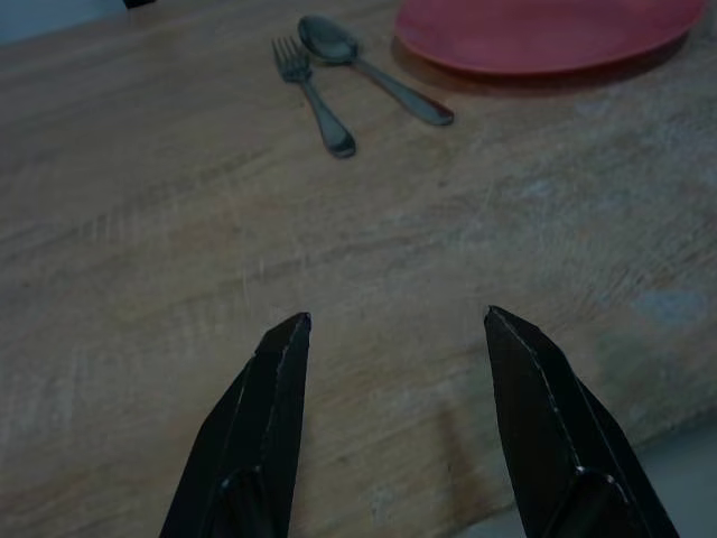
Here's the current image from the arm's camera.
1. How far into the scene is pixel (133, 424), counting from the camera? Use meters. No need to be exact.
Approx. 0.17 meters
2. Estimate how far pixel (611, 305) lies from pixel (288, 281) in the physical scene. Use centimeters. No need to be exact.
Approx. 13 centimeters
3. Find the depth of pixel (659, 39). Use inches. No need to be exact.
Approx. 11 inches
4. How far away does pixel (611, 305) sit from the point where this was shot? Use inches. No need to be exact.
Approx. 7 inches
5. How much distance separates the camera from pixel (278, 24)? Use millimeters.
Approx. 435 millimeters
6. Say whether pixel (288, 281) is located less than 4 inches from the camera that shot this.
Nope
